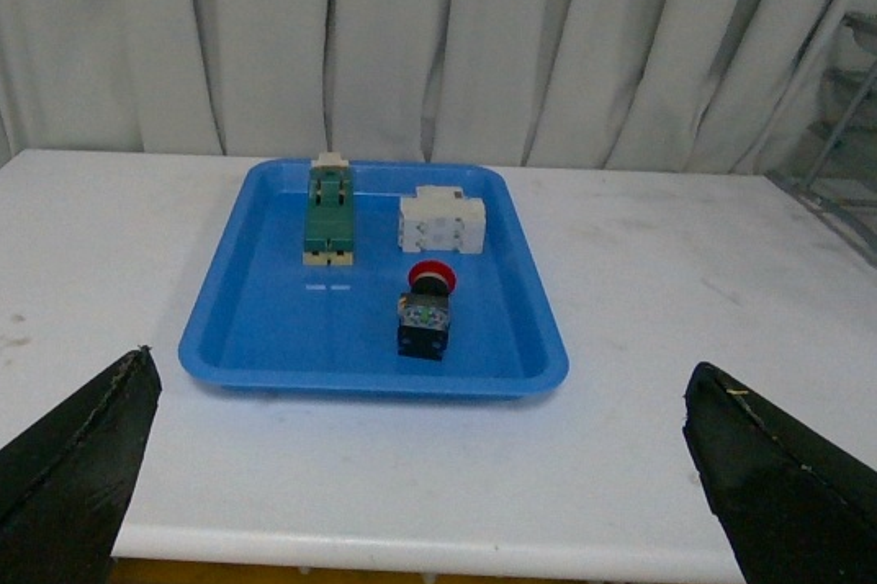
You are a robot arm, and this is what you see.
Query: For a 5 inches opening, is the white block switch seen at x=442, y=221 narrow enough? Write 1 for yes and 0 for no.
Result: 1
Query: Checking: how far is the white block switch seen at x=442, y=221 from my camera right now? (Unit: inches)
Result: 22.8 inches
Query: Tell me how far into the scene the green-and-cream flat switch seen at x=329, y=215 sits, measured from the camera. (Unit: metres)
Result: 0.590 metres
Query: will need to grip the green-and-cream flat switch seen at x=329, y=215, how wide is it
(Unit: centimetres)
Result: 4.3 centimetres
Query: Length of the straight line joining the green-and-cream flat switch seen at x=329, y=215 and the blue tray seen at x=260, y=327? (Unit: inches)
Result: 5.2 inches
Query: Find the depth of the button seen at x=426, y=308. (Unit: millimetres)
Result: 474 millimetres
